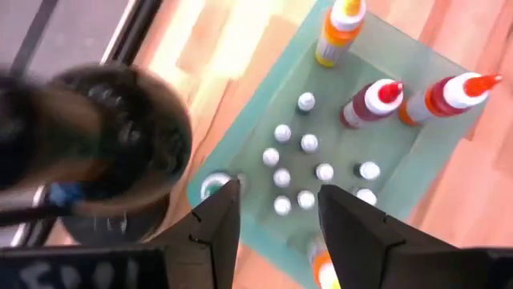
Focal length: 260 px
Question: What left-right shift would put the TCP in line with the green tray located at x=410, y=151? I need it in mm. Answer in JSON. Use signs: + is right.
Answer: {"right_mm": 166}

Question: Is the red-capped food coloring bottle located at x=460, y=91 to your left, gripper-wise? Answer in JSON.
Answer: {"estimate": false}

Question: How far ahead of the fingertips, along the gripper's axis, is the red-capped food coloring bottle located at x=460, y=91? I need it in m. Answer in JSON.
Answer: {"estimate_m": 0.114}

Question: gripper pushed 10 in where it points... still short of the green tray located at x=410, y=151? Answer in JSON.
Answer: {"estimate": false}

